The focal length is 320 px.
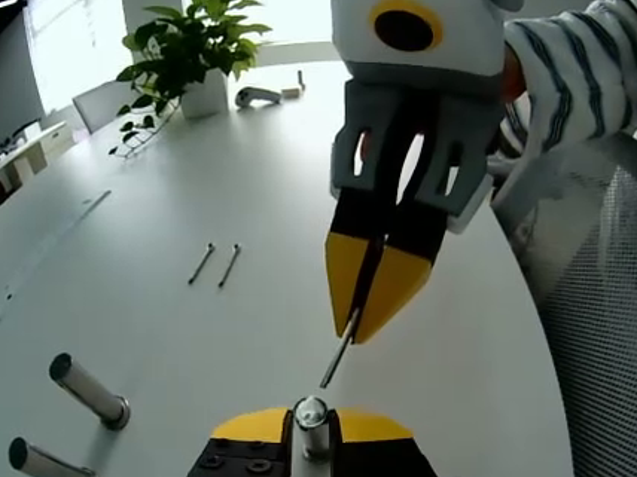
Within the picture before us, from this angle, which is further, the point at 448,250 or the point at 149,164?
the point at 149,164

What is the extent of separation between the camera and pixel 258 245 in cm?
29.5

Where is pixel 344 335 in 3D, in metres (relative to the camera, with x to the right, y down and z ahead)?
(0.012, 0.043, 0.135)

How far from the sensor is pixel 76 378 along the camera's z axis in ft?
0.40

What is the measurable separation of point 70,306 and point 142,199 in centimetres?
20.5

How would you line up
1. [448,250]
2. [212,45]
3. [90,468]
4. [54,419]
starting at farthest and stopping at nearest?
1. [212,45]
2. [448,250]
3. [54,419]
4. [90,468]

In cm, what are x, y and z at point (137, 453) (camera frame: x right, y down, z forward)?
(-11.3, 13.2, 13.7)

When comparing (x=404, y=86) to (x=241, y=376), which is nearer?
(x=404, y=86)

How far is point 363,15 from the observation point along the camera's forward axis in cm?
10.0

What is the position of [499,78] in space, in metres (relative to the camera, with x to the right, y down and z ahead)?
(0.078, -0.071, 0.106)

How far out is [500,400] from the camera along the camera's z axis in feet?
0.51

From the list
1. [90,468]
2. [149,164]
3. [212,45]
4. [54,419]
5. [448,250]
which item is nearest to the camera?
[90,468]

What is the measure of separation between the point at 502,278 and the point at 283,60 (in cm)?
237.5

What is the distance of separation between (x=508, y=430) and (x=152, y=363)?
9.73 inches

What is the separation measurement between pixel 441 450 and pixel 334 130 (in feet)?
1.74

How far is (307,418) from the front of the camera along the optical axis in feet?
0.36

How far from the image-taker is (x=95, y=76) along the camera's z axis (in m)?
2.37

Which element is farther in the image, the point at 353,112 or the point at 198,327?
the point at 198,327

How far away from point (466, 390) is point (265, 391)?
0.13 metres

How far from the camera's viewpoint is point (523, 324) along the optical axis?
0.659ft

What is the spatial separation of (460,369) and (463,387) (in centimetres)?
1.3

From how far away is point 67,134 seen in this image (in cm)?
223.1

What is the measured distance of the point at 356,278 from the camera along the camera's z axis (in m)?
0.14
